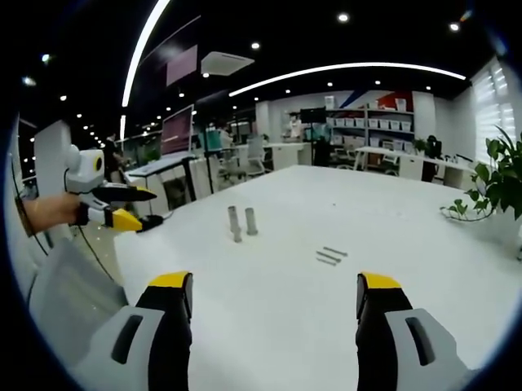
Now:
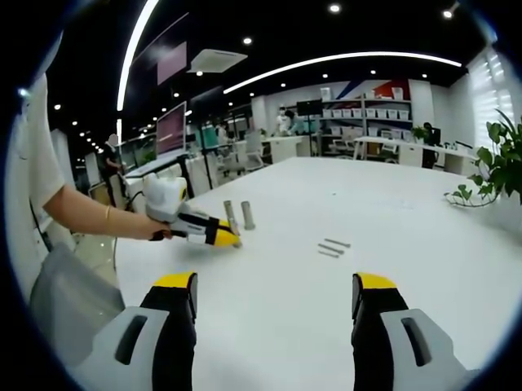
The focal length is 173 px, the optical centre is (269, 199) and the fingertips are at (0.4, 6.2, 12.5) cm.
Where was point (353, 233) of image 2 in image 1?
[351, 242]
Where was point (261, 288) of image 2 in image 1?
[262, 290]
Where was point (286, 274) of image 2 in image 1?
[286, 278]
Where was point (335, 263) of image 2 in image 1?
[333, 271]
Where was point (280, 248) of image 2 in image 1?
[281, 253]
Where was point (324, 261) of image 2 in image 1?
[322, 268]
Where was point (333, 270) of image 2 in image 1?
[330, 277]
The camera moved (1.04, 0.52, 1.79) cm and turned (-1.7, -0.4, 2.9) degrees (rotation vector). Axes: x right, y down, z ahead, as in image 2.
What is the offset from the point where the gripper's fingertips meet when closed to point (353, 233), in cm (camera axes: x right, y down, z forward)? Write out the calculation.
In image 1: (351, 242)
Lens distortion: small
Without the rotation = (351, 242) rotated by (1.7, 0.4, -2.9) degrees = (354, 233)
Parallax in x = 354 − 353 = 1 px, too small to triangulate
Depth ≈ 31.9 cm
Right of the camera ≈ 17.1 cm
Down from the camera ≈ 7.0 cm
Offset = (right, down, depth) − fingertips = (17.1, 7.0, 31.9) − (0.4, 6.2, 12.5) = (16.7, 0.8, 19.4) cm
Between the fingers? no
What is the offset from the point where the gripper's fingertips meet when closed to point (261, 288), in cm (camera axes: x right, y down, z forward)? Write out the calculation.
In image 1: (262, 290)
Lens distortion: small
Without the rotation = (262, 290) rotated by (1.7, 0.4, -2.9) degrees = (268, 284)
Parallax in x = 268 − 261 = 7 px, too small to triangulate
Depth ≈ 22.9 cm
Right of the camera ≈ -1.2 cm
Down from the camera ≈ 13.1 cm
Offset = (right, down, depth) − fingertips = (-1.2, 13.1, 22.9) − (0.4, 6.2, 12.5) = (-1.6, 6.9, 10.4) cm
Between the fingers? no
